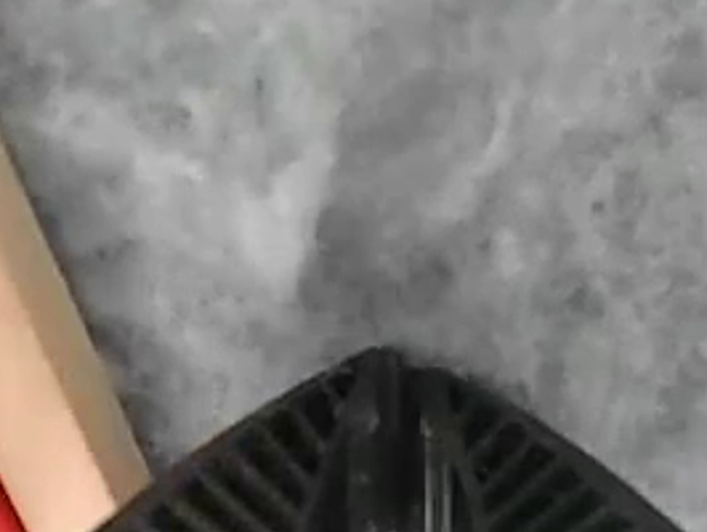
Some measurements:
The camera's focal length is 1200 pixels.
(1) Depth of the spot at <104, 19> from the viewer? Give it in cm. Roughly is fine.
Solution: about 11 cm
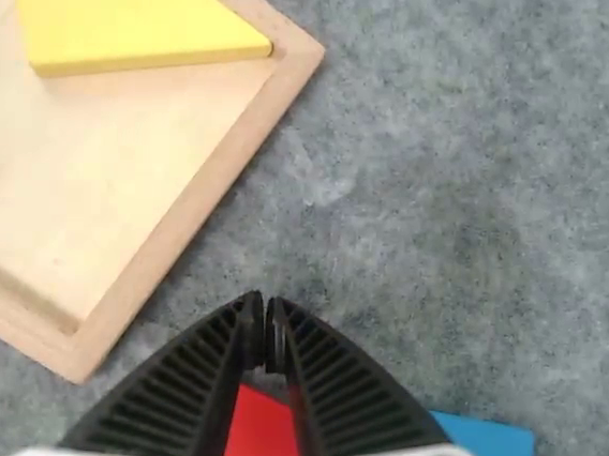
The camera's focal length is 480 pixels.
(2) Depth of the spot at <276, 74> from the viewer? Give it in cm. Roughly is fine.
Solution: about 15 cm
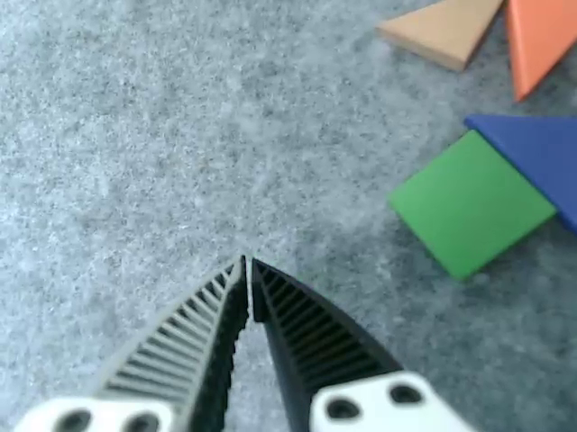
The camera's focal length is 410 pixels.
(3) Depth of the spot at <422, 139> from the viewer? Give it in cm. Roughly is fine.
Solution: about 14 cm
